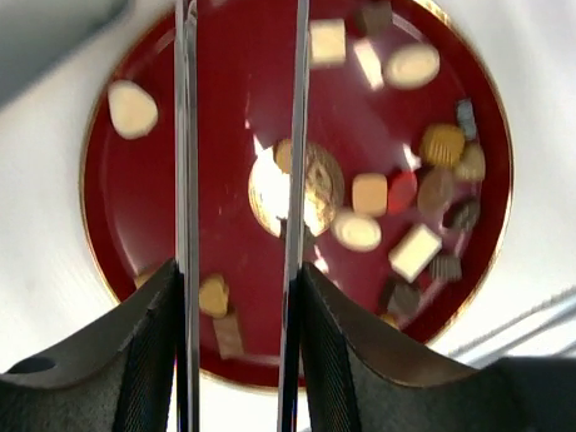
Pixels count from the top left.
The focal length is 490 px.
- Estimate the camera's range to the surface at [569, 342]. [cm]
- about 42.5 cm
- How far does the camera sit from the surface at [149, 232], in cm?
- about 35.5 cm
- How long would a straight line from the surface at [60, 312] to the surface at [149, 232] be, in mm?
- about 94 mm
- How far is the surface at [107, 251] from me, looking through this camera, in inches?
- about 13.5 in
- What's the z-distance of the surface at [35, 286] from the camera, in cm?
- about 35.4 cm
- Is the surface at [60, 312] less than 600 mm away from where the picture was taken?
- yes
